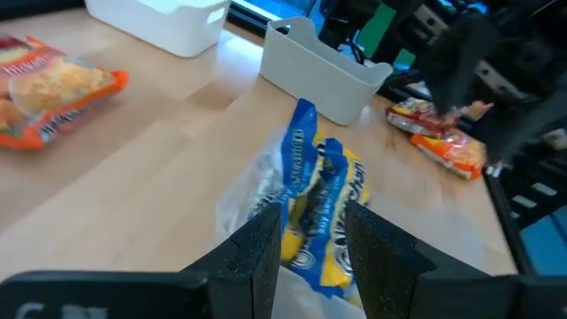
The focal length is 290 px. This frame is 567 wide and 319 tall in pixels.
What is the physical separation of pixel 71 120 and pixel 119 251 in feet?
0.458

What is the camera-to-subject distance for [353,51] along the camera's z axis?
602 mm

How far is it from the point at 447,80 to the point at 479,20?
0.046 meters

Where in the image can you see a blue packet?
(319,208)

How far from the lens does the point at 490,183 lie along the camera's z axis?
0.486 metres

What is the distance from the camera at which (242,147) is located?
34.7 centimetres

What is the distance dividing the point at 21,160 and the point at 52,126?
0.036 meters

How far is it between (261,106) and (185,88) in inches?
4.19

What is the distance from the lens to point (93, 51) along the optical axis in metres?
0.382

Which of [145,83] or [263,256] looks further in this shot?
[145,83]

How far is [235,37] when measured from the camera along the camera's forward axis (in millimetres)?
565

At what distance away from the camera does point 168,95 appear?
1.209 feet

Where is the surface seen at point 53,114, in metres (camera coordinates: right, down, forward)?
(-0.205, -0.040, 0.256)

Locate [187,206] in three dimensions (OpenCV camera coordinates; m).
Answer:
(-0.088, 0.043, 0.265)

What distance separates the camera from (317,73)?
0.425 metres

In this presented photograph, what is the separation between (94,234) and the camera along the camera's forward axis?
221 millimetres

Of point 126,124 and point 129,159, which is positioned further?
point 126,124
